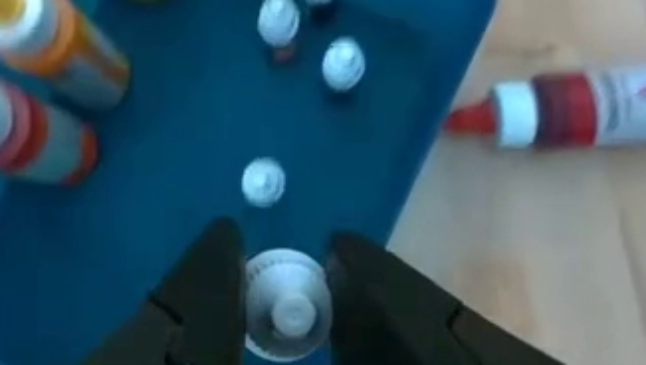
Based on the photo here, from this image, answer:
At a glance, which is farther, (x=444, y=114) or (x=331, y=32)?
(x=331, y=32)

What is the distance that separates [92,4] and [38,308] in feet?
0.500

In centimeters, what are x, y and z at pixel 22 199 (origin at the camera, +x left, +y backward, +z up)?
(14.8, -30.0, -0.9)

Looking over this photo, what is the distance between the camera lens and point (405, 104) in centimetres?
30.9

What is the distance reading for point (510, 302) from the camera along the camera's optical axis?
0.303m

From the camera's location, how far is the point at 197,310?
0.072m

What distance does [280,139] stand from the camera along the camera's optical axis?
306 millimetres

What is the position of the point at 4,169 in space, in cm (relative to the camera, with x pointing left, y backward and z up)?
(12.3, -23.4, 0.5)

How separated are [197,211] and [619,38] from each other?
213 millimetres

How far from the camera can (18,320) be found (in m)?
0.295

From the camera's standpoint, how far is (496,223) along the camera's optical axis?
0.306 m

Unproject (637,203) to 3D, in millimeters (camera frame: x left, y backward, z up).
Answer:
(-138, -308, -8)

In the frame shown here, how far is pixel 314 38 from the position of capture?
0.311 metres

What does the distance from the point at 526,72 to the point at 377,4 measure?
0.076m

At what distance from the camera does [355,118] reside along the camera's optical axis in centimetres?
30.8

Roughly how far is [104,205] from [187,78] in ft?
0.242

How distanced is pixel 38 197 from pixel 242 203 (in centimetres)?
10.1

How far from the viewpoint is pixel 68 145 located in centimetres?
26.3

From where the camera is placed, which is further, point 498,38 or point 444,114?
point 498,38
